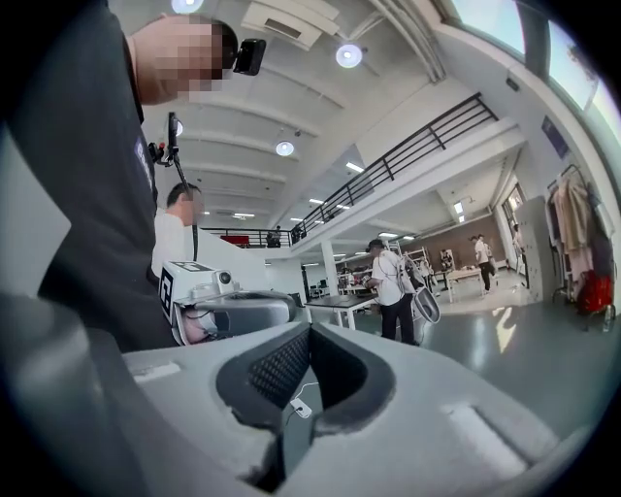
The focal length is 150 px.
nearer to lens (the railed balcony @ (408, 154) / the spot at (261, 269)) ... The railed balcony @ (408, 154).
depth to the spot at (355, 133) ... 3.43 m.
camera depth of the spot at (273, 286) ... 6.79 m.
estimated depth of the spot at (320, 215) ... 5.50 m.
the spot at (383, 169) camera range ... 3.01 m.
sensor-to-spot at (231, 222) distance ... 8.20 m.
